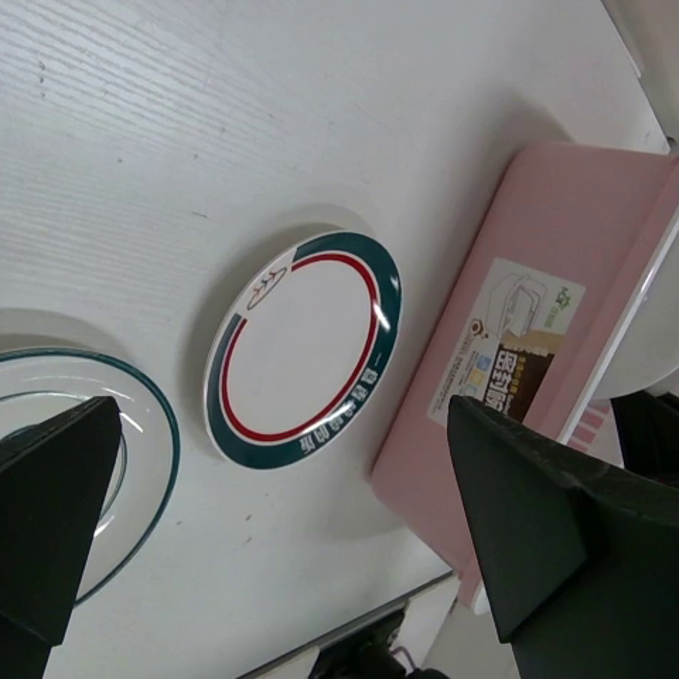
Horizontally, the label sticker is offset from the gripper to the right.
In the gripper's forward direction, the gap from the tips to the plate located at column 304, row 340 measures 16.2cm.
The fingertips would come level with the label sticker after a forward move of 21.7cm.
